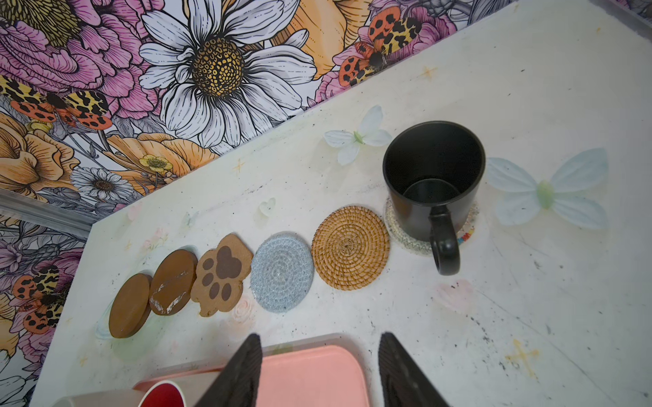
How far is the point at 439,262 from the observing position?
0.638 feet

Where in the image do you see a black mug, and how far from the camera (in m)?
[434,183], 0.273 m

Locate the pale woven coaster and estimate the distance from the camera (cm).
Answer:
[398,236], 28.2 cm

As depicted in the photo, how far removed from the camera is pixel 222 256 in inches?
15.35

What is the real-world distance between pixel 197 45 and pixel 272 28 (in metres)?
0.12

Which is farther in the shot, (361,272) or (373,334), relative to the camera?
(361,272)

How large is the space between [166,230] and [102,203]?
1.038 ft

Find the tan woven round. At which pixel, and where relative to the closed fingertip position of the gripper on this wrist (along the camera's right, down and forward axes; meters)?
(350,247), offset (0.042, -0.011, 0.209)

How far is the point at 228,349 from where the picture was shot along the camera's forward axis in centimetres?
32.6

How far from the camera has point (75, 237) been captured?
66.5cm

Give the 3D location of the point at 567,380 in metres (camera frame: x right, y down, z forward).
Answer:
(0.205, 0.127, 0.188)

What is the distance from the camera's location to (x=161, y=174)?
0.58 metres

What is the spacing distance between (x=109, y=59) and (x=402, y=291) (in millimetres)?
535

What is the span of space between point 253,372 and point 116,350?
519 mm

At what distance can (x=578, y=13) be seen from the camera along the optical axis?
11.91 inches

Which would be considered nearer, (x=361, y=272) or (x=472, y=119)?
(x=361, y=272)

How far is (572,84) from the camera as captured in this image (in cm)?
27.2

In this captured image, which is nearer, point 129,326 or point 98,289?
point 129,326

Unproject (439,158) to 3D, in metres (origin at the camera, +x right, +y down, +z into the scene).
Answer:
(0.128, -0.057, 0.244)

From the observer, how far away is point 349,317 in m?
0.28
